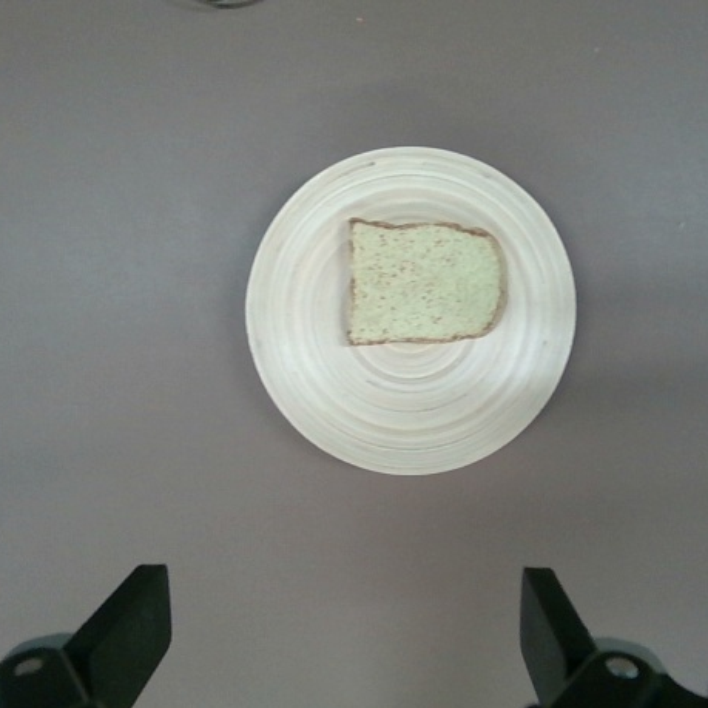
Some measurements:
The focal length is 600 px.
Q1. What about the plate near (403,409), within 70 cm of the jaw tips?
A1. Yes.

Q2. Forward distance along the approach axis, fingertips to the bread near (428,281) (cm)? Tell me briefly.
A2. That'd be 40.1 cm.

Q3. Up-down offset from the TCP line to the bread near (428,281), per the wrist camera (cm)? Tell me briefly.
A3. 11.6 cm up.

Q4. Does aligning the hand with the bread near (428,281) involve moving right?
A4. Yes.

